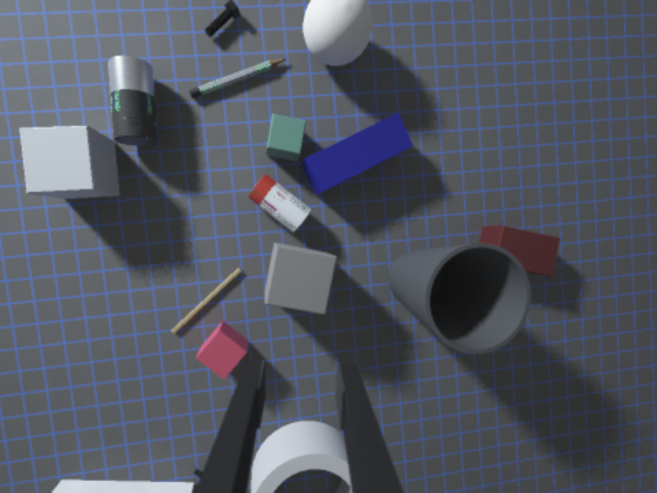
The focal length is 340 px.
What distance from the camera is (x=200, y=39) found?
0.941 ft

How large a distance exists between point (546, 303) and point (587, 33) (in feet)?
0.884

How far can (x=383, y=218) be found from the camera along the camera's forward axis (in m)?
0.329

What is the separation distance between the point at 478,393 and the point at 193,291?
29.9 centimetres

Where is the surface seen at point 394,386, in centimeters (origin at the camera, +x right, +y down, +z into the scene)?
(6.3, 13.8, 34.0)

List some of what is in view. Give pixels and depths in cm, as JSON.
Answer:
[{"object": "block", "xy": [300, 278], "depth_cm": 25.9}, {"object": "cup", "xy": [464, 293], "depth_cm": 30.7}, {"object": "battery", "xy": [279, 203], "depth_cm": 28.3}]

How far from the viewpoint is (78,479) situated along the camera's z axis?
285 millimetres

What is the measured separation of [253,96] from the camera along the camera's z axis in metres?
0.299

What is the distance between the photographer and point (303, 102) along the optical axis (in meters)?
0.308

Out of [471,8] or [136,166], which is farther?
[471,8]

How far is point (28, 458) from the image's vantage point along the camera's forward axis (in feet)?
0.902

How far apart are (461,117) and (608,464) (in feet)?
1.308

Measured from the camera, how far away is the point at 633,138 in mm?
376

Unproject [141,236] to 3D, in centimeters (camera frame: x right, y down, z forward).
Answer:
(-16.7, -0.9, 28.5)

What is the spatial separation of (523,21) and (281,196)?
292 millimetres

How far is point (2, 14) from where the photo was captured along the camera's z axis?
25.4 cm
